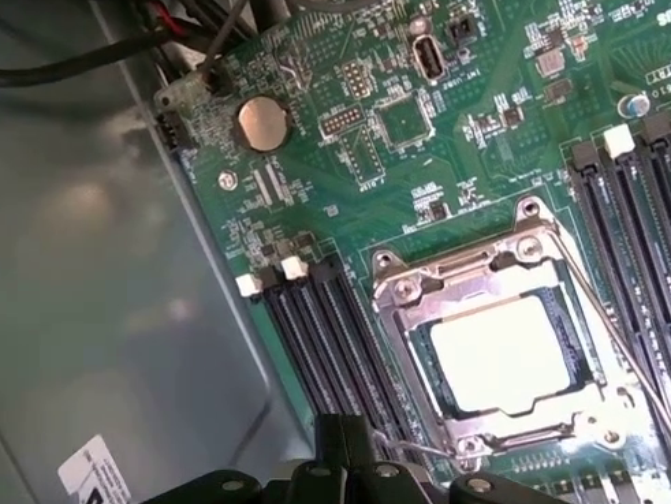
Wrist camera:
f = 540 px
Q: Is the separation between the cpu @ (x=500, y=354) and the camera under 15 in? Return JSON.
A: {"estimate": true}
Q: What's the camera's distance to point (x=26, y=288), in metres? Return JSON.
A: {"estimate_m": 0.132}
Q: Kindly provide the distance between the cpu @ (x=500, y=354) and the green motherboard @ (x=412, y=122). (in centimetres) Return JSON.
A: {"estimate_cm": 9.3}
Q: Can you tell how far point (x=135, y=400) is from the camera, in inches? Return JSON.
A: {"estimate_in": 6.1}
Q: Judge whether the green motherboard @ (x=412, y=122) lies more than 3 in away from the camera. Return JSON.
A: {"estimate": true}
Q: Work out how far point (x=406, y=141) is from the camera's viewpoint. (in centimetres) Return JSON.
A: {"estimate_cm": 20.1}
